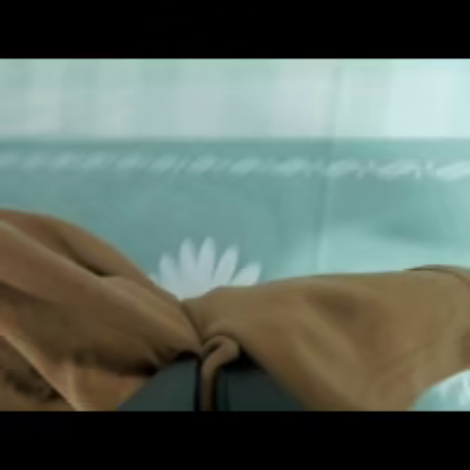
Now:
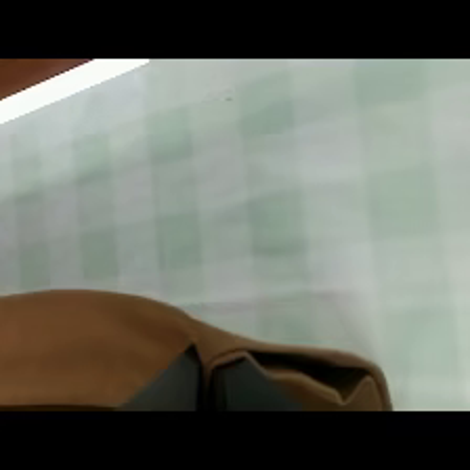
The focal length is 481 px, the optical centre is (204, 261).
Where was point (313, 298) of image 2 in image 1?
out of view
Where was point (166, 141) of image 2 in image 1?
out of view
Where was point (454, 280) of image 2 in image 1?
out of view
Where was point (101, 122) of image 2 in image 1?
out of view
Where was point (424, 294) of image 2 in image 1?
out of view
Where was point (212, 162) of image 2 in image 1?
out of view
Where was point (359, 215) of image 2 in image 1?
out of view
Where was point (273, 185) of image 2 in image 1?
out of view
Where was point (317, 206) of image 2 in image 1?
out of view
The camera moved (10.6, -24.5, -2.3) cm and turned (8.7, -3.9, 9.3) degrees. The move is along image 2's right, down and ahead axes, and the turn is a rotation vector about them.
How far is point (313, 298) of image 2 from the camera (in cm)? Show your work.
Match in image 1: out of view, so can't triangulate
Estimated depth ≈ 31.4 cm
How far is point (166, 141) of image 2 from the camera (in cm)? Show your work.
Match in image 1: out of view, so can't triangulate
Estimated depth ≈ 37.7 cm
